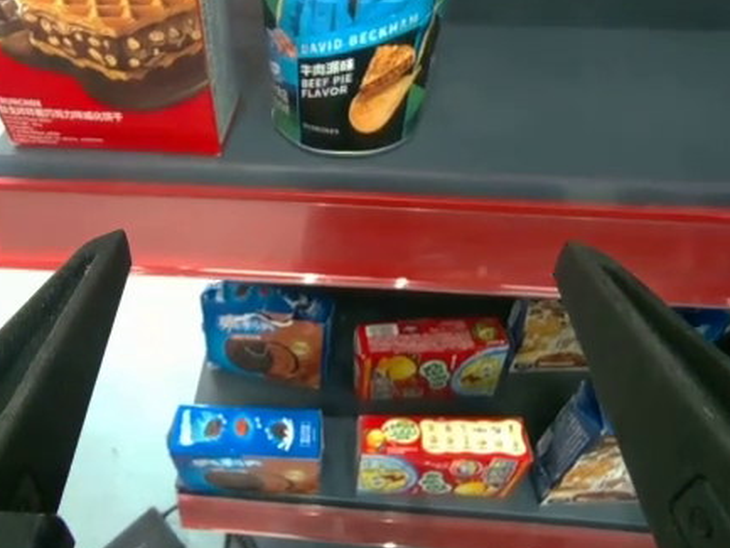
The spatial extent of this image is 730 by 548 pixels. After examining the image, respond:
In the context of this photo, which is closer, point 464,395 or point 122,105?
point 122,105

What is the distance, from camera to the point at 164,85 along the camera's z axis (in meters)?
0.199

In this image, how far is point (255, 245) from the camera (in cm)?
22.3

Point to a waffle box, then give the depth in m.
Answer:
(88, 61), 0.191 m

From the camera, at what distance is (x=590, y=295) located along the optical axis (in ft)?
0.386

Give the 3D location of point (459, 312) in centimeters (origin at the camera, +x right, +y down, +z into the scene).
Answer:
(9.4, 4.0, 57.7)

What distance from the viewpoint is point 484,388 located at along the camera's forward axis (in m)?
0.578

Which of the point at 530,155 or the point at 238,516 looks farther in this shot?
the point at 238,516

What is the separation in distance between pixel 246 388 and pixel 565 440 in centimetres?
30.6

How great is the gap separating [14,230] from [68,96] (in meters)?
0.061

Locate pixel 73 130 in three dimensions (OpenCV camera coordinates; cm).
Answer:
(-11.9, -5.9, 21.3)

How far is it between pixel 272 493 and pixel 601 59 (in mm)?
419

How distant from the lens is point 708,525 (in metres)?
0.085

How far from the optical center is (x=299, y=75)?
0.205 meters

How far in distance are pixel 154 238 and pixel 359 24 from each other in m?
0.115

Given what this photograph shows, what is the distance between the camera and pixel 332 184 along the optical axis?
0.728 feet

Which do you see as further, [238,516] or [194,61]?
[238,516]

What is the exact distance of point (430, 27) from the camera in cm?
20.4
